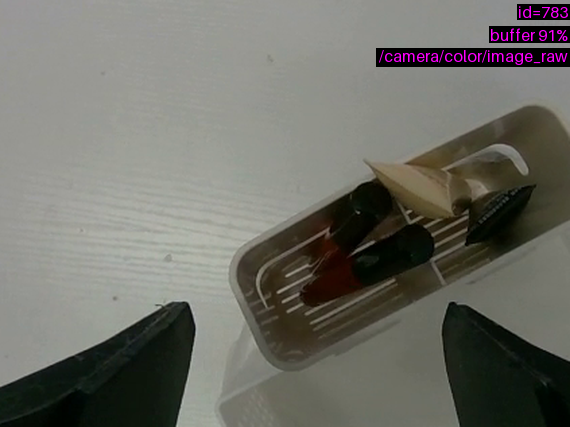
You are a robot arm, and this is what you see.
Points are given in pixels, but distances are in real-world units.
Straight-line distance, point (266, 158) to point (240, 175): 0.7 inches.
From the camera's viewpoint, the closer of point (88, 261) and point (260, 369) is point (260, 369).
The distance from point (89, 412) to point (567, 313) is 11.2 inches.
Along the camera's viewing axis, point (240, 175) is 12.3 inches out.
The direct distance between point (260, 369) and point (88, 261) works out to 5.9 inches.
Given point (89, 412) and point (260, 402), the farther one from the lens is point (260, 402).
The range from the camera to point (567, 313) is 11.5 inches.
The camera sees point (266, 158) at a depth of 12.3 inches.
